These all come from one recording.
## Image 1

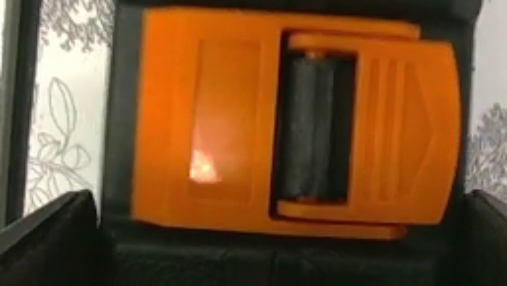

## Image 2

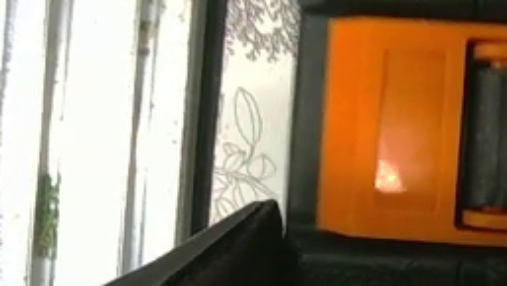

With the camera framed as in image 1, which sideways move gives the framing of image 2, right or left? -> left
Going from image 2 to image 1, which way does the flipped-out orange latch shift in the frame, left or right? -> left
